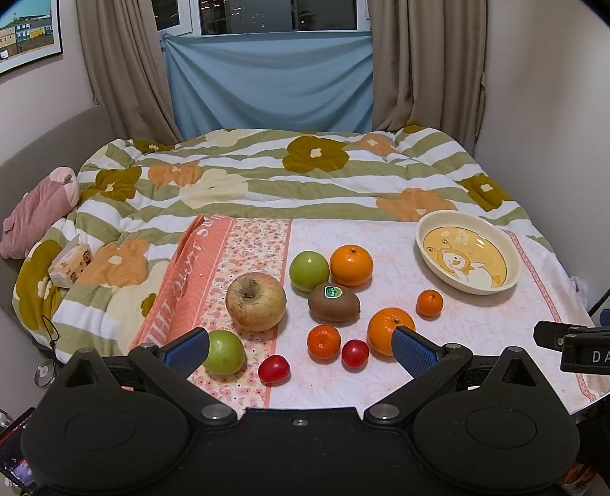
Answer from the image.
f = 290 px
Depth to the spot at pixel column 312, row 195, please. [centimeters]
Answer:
90.1 centimeters.
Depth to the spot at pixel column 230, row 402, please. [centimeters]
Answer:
28.3 centimeters.
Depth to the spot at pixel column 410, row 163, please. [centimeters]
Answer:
96.9 centimeters.
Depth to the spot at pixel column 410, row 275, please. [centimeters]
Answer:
40.8 centimeters.
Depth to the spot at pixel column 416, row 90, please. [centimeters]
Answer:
106.0 centimeters.
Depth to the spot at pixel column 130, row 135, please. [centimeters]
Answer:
131.4 centimeters.
